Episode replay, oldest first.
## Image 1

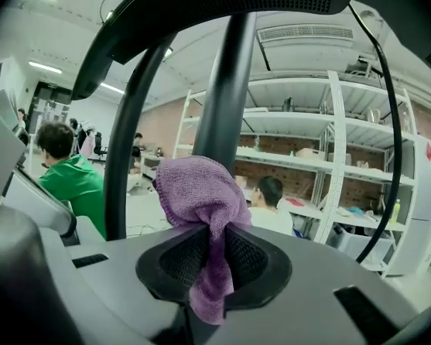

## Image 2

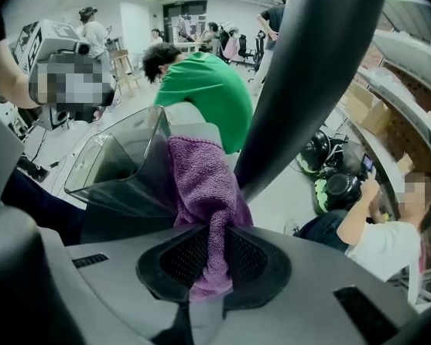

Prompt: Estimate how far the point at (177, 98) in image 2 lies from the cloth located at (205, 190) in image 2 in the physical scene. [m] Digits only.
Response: 0.56

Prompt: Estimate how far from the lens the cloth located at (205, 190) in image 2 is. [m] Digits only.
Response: 0.10

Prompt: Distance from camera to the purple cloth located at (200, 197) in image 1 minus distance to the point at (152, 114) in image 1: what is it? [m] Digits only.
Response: -3.42

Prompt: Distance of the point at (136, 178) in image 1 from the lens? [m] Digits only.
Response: 1.87

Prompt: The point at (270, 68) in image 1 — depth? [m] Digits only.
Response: 1.39

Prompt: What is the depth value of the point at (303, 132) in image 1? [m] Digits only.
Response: 1.17

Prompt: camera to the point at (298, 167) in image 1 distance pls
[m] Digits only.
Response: 1.31

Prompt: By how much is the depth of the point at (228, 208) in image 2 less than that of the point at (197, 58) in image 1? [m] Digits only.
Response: 1.59

